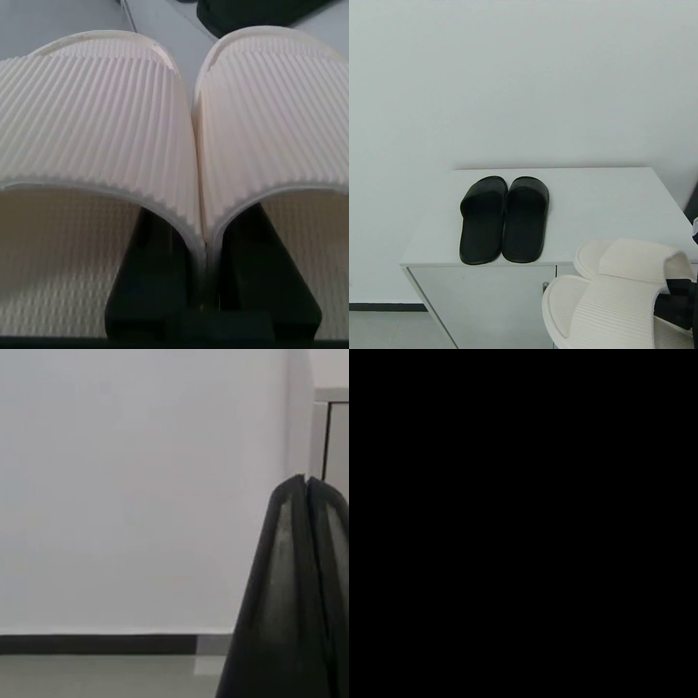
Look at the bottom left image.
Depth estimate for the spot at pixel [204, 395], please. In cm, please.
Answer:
52.4cm
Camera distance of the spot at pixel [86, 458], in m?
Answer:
0.605m
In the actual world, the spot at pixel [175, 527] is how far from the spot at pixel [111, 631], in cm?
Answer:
27.6cm
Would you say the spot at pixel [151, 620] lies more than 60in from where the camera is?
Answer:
No
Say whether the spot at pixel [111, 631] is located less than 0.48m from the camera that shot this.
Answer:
No
